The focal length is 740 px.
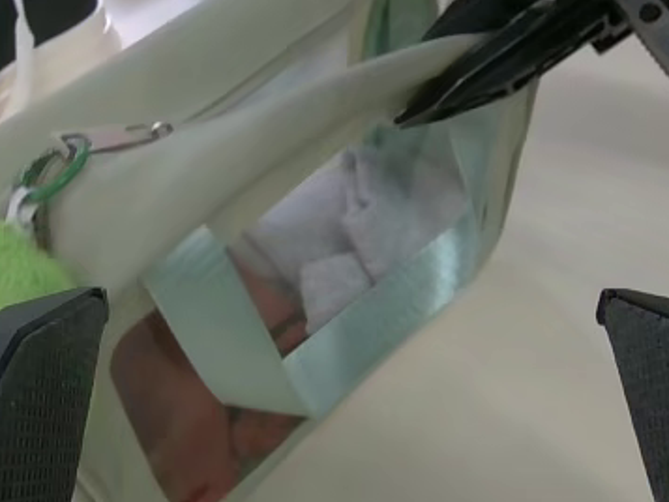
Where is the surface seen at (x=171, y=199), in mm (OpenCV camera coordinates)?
(-43, -13, 191)

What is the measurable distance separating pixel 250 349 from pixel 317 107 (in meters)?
0.076

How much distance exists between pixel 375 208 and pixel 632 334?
0.775 ft

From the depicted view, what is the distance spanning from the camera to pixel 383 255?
12.84 inches

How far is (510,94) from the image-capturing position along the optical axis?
0.914ft

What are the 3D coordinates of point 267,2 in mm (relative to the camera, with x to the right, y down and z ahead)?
(-23, -83, 248)

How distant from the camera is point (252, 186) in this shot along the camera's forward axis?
0.208 m

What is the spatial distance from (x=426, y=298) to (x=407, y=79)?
0.122 metres

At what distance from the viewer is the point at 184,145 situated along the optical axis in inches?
7.90

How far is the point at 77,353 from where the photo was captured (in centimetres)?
8.7

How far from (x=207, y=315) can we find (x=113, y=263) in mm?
38

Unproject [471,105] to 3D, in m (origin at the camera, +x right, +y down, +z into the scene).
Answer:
(0.049, -0.053, 0.274)

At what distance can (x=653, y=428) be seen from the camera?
93 mm

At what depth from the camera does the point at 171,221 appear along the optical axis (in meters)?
0.190

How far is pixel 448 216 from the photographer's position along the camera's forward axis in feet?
1.096

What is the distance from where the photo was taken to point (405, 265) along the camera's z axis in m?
0.329

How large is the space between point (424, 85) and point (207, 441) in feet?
0.487

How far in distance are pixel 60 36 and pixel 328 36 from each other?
0.294m
